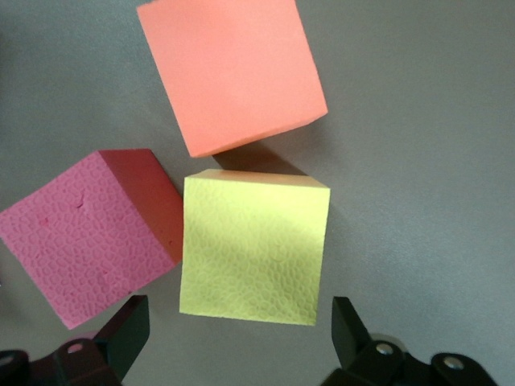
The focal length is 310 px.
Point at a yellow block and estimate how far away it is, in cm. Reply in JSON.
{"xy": [254, 225], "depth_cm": 13.0}
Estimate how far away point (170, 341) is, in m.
0.205
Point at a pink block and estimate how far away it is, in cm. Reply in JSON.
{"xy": [97, 233], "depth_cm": 13.5}
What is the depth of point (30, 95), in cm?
18.5
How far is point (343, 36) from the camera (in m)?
0.177
